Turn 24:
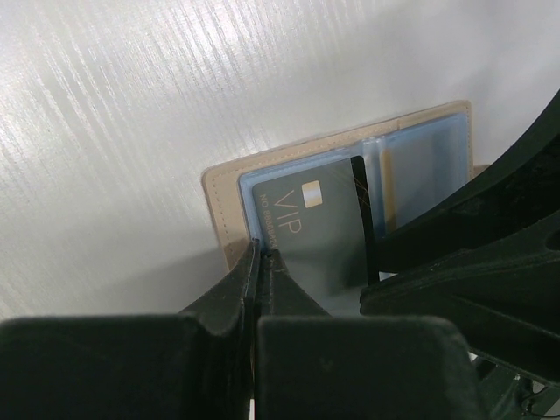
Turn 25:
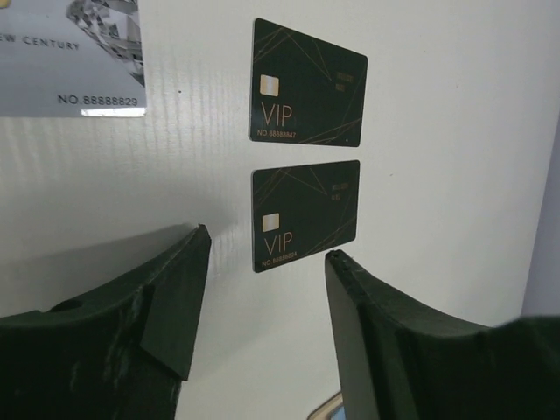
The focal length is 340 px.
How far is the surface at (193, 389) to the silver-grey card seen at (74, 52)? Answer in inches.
About 5.9 inches
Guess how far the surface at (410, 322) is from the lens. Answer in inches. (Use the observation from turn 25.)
About 2.8 inches
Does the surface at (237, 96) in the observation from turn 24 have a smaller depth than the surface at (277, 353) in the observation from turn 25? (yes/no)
Yes
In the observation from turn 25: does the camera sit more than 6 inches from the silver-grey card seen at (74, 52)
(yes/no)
No
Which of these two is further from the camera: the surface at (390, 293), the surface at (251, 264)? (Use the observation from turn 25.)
The surface at (251, 264)
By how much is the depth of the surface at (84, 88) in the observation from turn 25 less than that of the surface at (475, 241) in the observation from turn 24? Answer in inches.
1.8 inches
